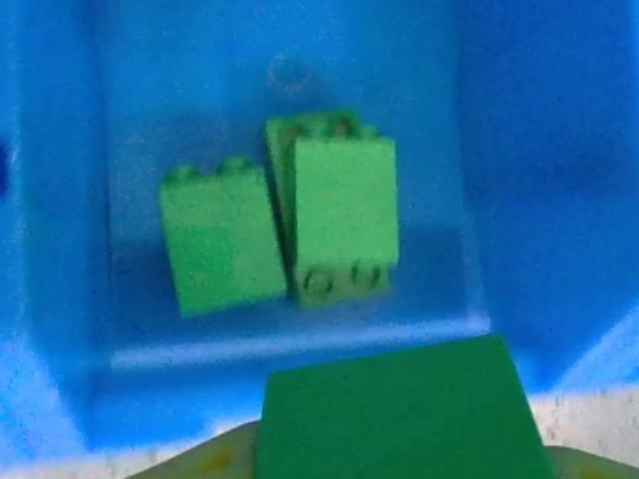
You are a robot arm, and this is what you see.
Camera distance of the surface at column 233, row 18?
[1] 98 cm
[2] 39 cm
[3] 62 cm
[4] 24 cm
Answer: [4] 24 cm
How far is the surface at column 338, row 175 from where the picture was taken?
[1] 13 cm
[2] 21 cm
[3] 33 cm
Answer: [2] 21 cm
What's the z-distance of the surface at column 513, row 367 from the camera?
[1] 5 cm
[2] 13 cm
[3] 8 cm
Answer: [3] 8 cm
